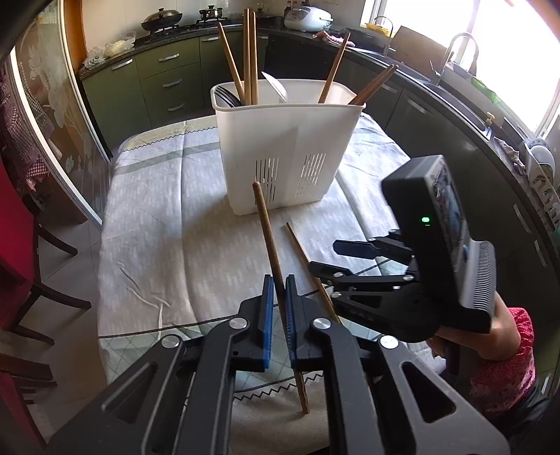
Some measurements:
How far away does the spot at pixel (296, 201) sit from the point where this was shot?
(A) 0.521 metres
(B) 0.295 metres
B
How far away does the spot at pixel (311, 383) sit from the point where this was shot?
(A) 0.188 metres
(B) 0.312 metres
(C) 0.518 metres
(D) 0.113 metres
A
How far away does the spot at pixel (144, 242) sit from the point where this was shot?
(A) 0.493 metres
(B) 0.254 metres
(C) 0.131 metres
B
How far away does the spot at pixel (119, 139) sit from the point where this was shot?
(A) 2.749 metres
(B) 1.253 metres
B
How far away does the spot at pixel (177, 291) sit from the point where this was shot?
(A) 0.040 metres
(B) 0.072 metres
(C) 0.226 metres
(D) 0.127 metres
C
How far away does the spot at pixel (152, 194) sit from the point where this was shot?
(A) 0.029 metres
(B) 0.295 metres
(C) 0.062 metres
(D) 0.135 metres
B
